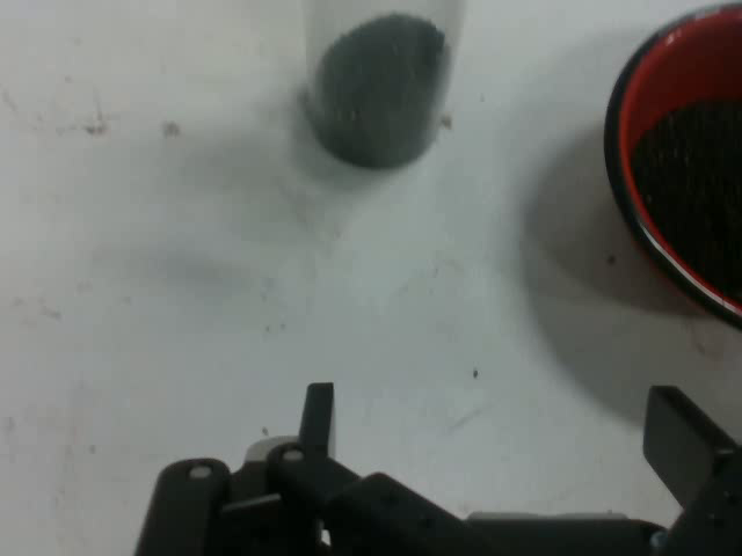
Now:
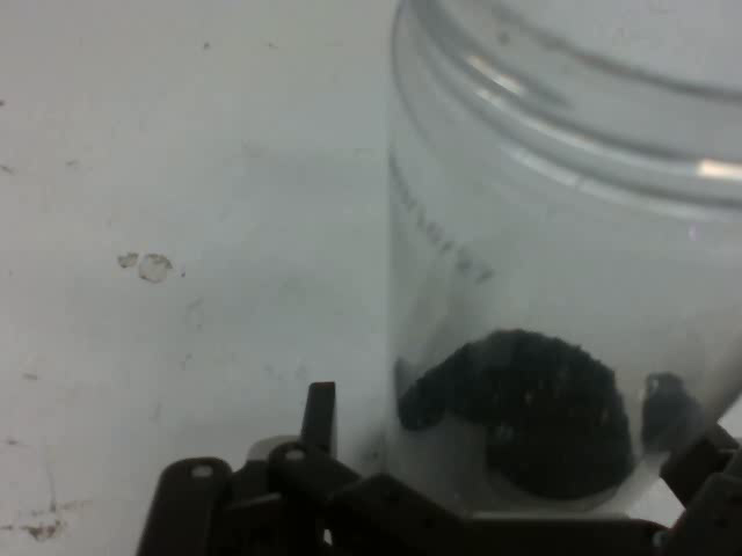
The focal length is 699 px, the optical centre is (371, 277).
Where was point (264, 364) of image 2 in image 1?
[235, 42]
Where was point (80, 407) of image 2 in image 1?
[112, 62]
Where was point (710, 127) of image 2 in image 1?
out of view
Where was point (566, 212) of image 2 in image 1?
out of view
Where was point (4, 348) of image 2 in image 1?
[55, 23]
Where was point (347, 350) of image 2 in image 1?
[291, 37]
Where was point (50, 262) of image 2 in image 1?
out of view
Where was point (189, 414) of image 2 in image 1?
[185, 70]
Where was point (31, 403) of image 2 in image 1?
[79, 58]
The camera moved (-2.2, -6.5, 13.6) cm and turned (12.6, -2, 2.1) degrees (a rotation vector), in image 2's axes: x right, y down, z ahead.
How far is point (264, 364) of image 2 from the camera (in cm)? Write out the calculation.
Match in image 1: (235, 42)
Lens distortion: small
Corrected for the turn = (235, 42) rotated by (-12.6, 2, -2.1) degrees = (261, 209)
Shift in y = 209 - 364 = -155 px
Pixels from centre = 209 - 277 = -68 px
Depth = (focal length * move down - pixels from centre * move ahead) / shift = (699 * (-6.5) - (-68) * 13.6) / (-155) = (-4543.5 - (-924.8)) / (-155) = -3618.7 / (-155) = 23.3 cm
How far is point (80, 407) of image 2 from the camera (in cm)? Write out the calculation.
Match in image 1: (112, 62)
Lens distortion: small
Corrected for the turn = (112, 62) rotated by (-12.6, 2, -2.1) degrees = (145, 232)
Shift in y = 232 - 407 = -175 px
Pixels from centre = 232 - 277 = -45 px
Depth = (focal length * move down - pixels from centre * move ahead) / shift = (699 * (-6.5) - (-45) * 13.6) / (-175) = (-4543.5 - (-612)) / (-175) = -3931.5 / (-175) = 22.5 cm
